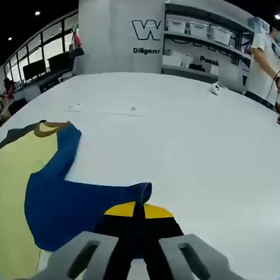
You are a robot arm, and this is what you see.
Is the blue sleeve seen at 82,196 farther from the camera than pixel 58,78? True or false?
False.
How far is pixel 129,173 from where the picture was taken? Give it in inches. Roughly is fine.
Roughly 7 in.
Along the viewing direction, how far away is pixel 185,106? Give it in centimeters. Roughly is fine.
Roughly 38 cm.
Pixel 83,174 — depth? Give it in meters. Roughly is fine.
Roughly 0.19 m.
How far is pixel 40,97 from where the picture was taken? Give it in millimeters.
Roughly 540 mm.
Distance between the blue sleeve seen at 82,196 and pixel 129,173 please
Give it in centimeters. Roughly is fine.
Roughly 8 cm.
